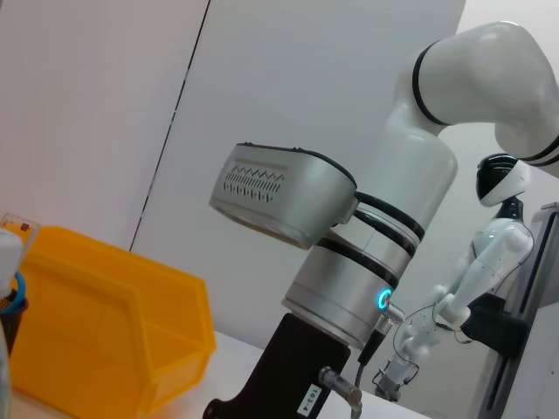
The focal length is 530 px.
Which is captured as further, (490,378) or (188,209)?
(490,378)

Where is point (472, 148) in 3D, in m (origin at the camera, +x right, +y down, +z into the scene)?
(0.861, -0.272, 2.319)

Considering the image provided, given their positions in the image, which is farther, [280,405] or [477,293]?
[477,293]

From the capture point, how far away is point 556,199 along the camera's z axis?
7.489 feet

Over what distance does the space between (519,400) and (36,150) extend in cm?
174.1

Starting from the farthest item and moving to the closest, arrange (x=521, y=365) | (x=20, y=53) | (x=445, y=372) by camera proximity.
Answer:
1. (x=445, y=372)
2. (x=521, y=365)
3. (x=20, y=53)

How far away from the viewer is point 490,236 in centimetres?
186.7

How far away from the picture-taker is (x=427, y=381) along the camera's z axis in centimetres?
223.8

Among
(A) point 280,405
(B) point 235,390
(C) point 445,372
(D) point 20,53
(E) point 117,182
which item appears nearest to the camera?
(A) point 280,405

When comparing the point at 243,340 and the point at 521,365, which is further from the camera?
the point at 521,365

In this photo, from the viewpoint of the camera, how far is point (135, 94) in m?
0.76

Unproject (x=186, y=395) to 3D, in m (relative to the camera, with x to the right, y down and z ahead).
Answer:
(-0.090, 0.191, 0.554)

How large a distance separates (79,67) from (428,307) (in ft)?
5.26

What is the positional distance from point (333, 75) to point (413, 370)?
1379 mm

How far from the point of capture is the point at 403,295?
2.36m

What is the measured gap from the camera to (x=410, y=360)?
1.89m

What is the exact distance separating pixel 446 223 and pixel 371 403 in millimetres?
1741

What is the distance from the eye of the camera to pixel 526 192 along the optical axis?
229.2 centimetres

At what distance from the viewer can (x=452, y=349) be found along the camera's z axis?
87.28 inches

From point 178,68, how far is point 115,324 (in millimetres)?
536

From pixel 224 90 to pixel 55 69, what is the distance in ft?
1.07

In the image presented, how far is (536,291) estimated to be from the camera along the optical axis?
5.964 ft

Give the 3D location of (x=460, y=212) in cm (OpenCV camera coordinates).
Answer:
(81.1, 0.4, 232.5)
